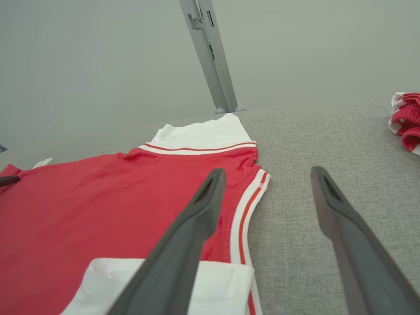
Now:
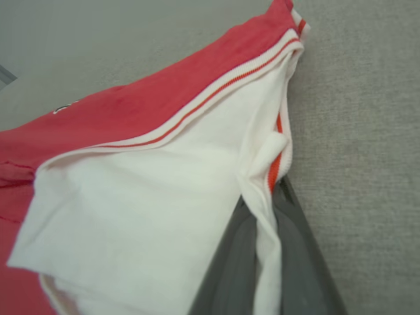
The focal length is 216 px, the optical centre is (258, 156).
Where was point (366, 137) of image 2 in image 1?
[326, 272]
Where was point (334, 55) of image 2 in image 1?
[304, 196]
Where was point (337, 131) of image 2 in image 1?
[307, 265]
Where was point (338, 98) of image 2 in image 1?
[307, 236]
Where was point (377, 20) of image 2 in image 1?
[332, 169]
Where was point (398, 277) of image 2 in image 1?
out of view
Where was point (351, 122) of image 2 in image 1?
[316, 257]
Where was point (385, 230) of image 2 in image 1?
out of view
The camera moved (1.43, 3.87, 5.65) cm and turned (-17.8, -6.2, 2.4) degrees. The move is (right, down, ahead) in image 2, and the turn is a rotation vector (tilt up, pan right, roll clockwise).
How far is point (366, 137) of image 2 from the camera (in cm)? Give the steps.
Same point in image 1: (326, 272)
Lens distortion: small
Corrected for the turn = (326, 272) rotated by (17.8, 6.2, -2.4) degrees = (347, 195)
Disparity in y = 195 − 137 = 58 px
Pixels from centre = 195 − 156 = 39 px
Depth = (focal length × move down − pixels from centre × move ahead) ÷ disparity = (216 × 3.87 − 39 × 5.65) ÷ 58 = (835.92 − 220.35) ÷ 58 = 615.57 ÷ 58 = 10.6 cm
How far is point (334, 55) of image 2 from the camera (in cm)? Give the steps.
Same point in image 1: (304, 196)
Lens distortion: small
Corrected for the turn = (304, 196) rotated by (17.8, 6.2, -2.4) degrees = (329, 126)
Disparity in y = 126 − 55 = 71 px
Pixels from centre = 126 − 156 = -30 px
Depth = (focal length × move down − pixels from centre × move ahead) ÷ disparity = (216 × 3.87 − (-30) × 5.65) ÷ 71 = (835.92 − (-169.5)) ÷ 71 = 1005.42 ÷ 71 = 14.2 cm
